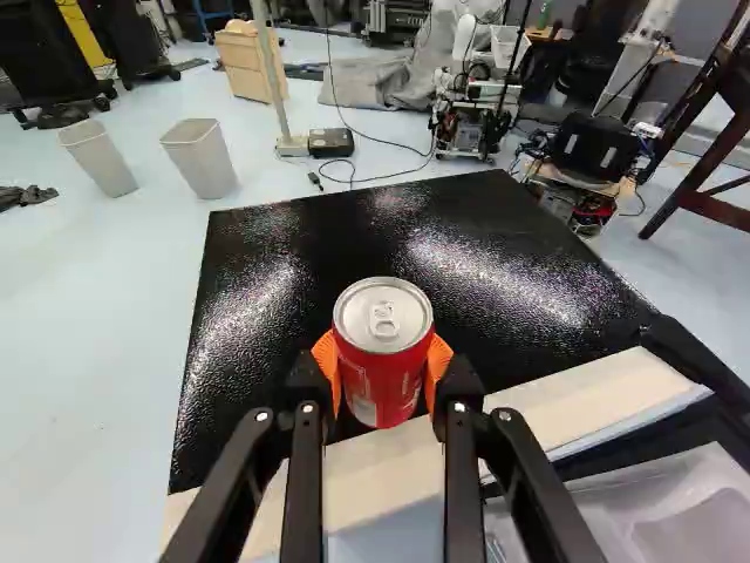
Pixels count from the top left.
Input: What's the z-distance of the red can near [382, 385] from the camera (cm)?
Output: 16.8 cm.
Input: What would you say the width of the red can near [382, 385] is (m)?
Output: 0.050 m.
